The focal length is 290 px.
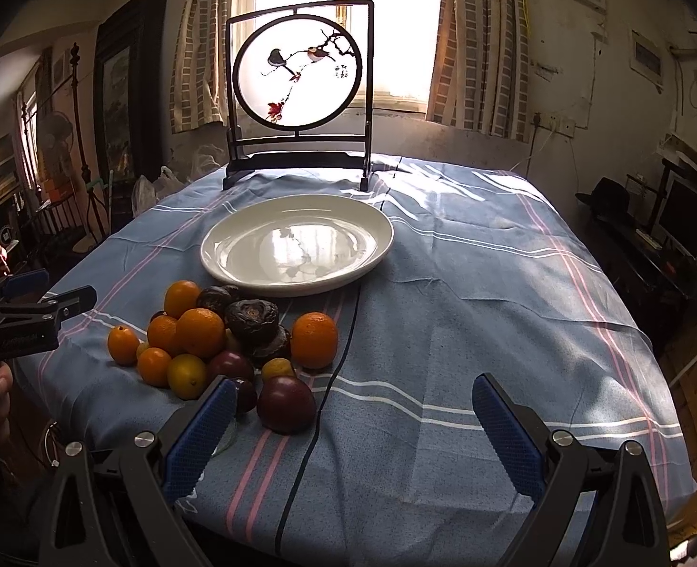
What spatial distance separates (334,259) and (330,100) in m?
0.45

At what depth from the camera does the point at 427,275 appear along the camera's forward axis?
1.077ft

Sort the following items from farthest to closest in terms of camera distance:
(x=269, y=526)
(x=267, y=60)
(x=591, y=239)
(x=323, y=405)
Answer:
(x=591, y=239)
(x=267, y=60)
(x=323, y=405)
(x=269, y=526)

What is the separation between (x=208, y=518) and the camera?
0.413 feet

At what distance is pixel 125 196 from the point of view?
139.8cm

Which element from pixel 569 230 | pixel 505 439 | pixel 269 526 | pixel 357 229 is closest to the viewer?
pixel 505 439

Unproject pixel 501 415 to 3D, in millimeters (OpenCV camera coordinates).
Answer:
(52, 45, 83)

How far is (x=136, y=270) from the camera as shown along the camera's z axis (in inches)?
14.62

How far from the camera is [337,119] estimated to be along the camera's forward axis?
1.22 meters

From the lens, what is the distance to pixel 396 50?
999 millimetres

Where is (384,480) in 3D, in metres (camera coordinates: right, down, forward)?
(0.022, 0.122, 0.152)

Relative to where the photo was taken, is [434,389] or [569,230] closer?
[434,389]

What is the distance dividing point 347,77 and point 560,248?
559mm

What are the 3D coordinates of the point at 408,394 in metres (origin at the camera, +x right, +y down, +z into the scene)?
(0.045, 0.085, 0.209)

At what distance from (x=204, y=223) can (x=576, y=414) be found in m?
0.57

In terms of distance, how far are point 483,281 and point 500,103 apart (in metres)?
0.98

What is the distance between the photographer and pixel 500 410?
0.276 ft

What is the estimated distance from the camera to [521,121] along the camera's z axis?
882mm

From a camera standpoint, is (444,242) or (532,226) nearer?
(444,242)

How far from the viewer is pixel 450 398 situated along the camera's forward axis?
21.1 cm

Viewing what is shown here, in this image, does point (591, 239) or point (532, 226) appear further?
point (591, 239)

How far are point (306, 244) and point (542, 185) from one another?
4.106 feet

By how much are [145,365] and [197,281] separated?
0.521ft
